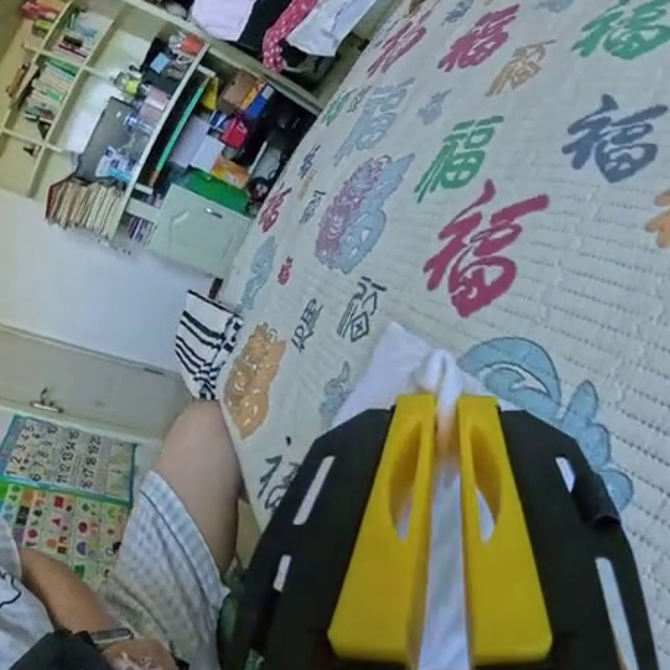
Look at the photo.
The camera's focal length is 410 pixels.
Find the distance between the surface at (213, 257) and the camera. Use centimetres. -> 275.3 centimetres.
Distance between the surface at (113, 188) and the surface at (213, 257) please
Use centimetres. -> 79.2 centimetres.
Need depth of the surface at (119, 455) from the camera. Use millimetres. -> 2249 millimetres.
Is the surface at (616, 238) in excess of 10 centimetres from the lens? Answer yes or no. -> Yes.
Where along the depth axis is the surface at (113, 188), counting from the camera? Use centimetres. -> 238.6 centimetres.
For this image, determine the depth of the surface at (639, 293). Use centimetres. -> 20.5 centimetres.
